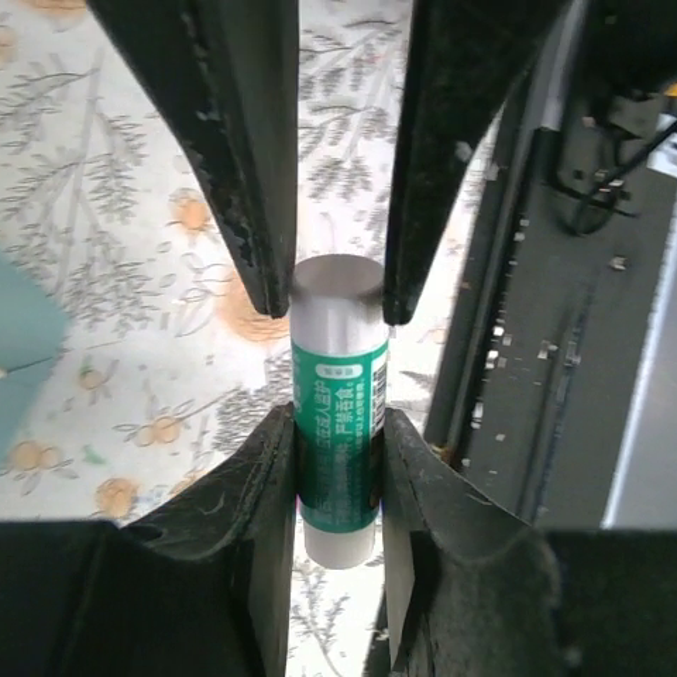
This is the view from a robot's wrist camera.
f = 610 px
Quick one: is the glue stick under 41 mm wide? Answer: yes
